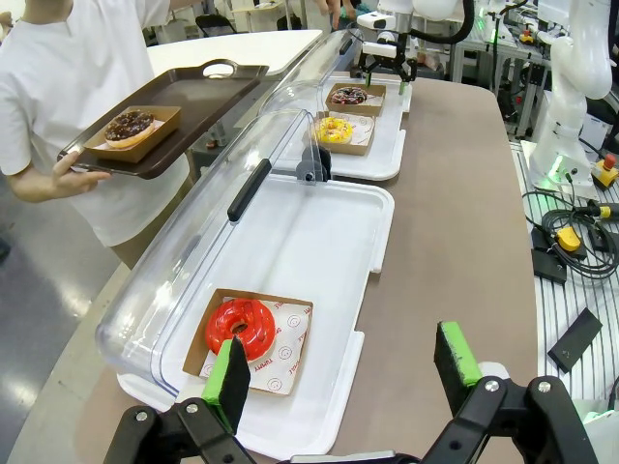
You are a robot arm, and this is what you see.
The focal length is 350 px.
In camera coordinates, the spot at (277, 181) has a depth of 65.3 centimeters.
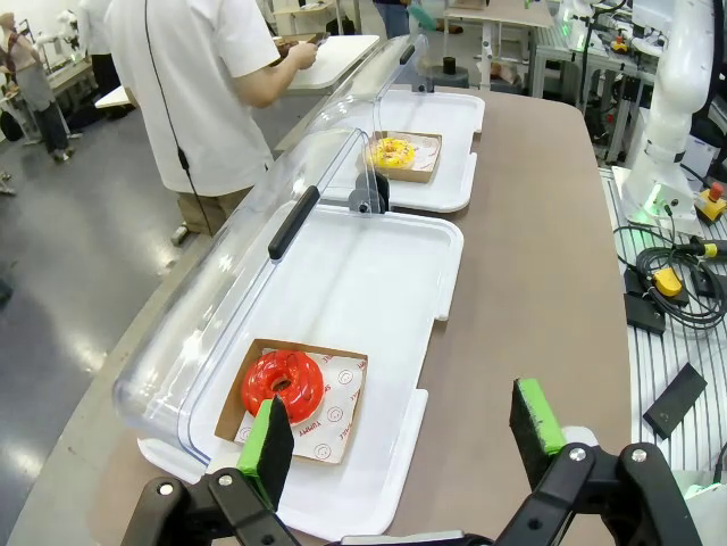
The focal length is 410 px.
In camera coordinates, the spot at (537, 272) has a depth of 56.0 centimeters.
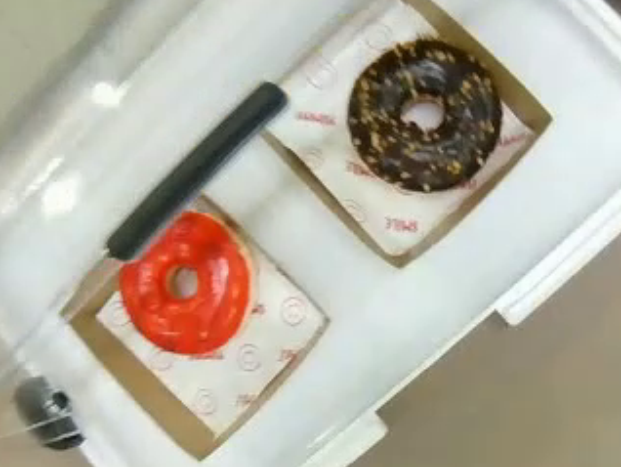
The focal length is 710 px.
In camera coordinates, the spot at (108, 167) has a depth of 29.5 centimeters.
